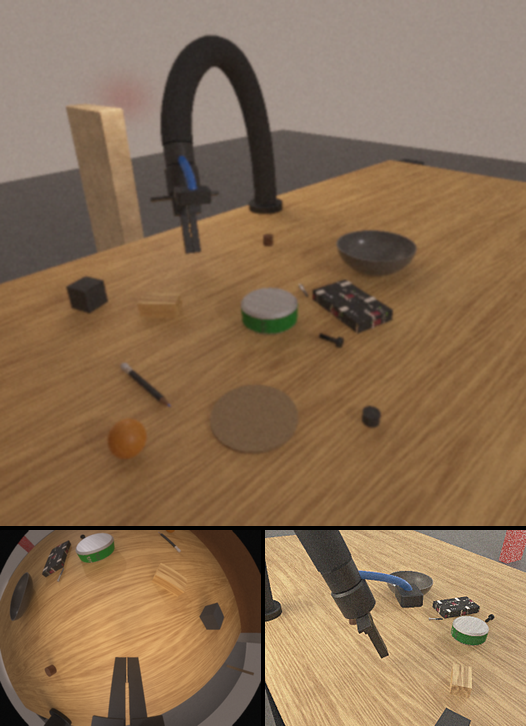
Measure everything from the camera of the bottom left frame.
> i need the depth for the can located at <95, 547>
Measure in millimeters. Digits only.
105
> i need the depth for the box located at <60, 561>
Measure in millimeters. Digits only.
113
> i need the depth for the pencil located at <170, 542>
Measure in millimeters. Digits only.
147
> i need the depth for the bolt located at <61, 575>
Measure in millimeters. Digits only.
128
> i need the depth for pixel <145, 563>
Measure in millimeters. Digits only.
146
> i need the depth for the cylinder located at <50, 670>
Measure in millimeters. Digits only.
110
